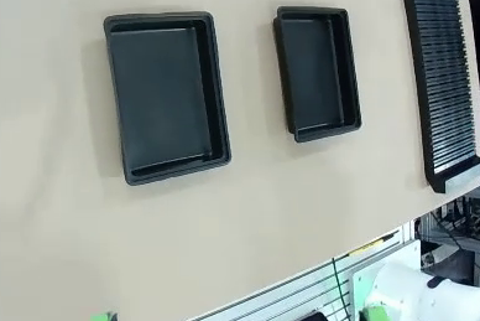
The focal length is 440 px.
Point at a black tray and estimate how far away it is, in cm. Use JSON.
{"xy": [162, 53], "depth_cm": 52.1}
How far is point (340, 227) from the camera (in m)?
0.718
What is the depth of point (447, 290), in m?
0.851
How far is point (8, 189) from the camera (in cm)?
44.2
